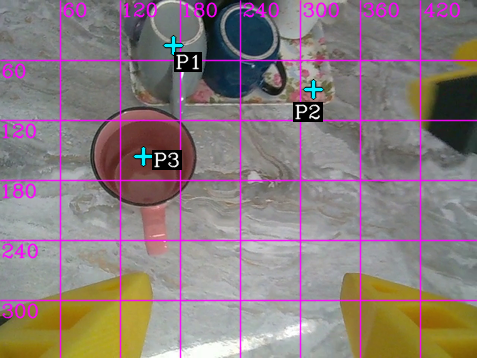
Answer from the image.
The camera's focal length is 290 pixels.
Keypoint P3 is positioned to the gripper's left.
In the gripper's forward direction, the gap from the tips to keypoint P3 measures 25.9 cm.
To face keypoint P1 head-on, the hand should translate 7.2 cm left and 6.8 cm up.
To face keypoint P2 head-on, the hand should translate 10.5 cm right and 0.1 cm up.
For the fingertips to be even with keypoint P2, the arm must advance 40.5 cm.
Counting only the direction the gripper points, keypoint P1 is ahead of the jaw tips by 24.7 cm.
